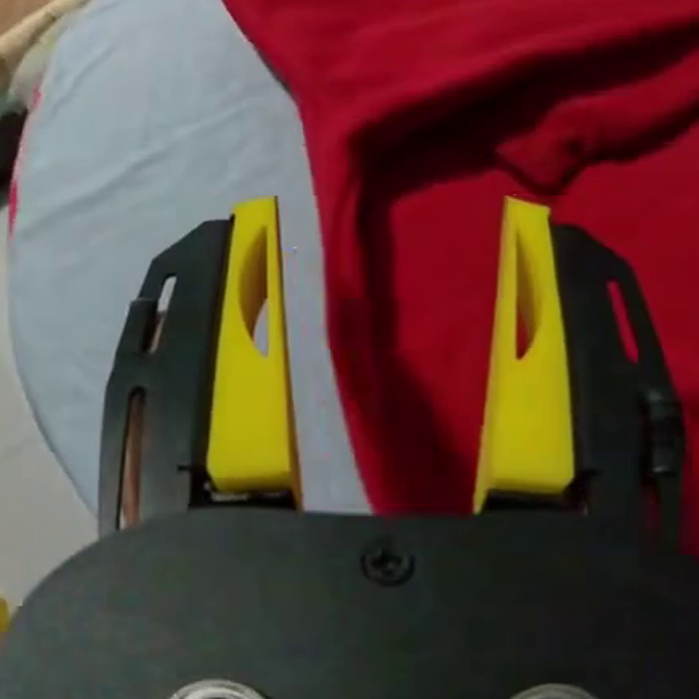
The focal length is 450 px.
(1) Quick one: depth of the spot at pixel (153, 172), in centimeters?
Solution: Roughly 31.6cm from the viewpoint.
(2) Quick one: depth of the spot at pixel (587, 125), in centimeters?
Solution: Roughly 22.4cm from the viewpoint.
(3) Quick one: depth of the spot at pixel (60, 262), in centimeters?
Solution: Roughly 30.9cm from the viewpoint.
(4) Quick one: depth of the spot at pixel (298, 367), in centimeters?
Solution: Roughly 24.8cm from the viewpoint.
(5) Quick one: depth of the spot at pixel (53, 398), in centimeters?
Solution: Roughly 27.6cm from the viewpoint.
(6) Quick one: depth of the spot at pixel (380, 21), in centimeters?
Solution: Roughly 28.6cm from the viewpoint.
